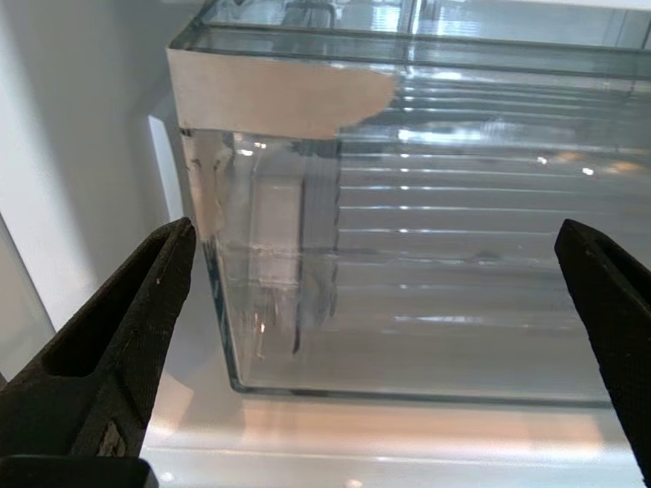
From where the picture was taken, the surface at (15, 342) is about 17.4 centimetres away.
The surface at (15, 342) and the surface at (501, 471) sit about 20.3 centimetres from each other.
Comparing the surface at (6, 318) with the surface at (501, 471), the object at greater depth is the surface at (501, 471).
The depth at the surface at (1, 345) is 17.4 centimetres.
Between the surface at (36, 171) and the surface at (6, 318), the distance is 6.4 centimetres.
The depth at the surface at (36, 171) is 13.4 centimetres.
Relative to the camera, the surface at (7, 101) sits at a depth of 12.3 centimetres.
